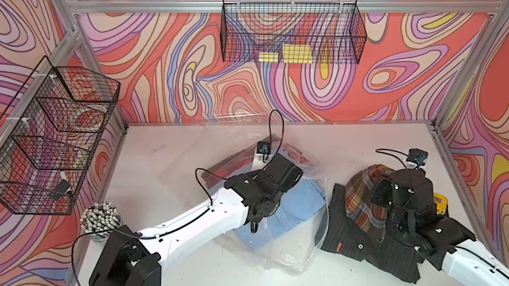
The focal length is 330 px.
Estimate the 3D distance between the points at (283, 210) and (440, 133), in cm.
73.7
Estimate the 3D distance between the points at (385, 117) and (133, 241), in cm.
106.2
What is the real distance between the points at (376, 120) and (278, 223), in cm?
60.8
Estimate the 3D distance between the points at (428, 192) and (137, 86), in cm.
96.3
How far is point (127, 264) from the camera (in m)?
0.50
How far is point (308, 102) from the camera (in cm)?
121.3
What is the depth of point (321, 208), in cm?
96.6
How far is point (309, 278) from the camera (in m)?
0.88
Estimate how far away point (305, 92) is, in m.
1.18
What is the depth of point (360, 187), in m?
0.89
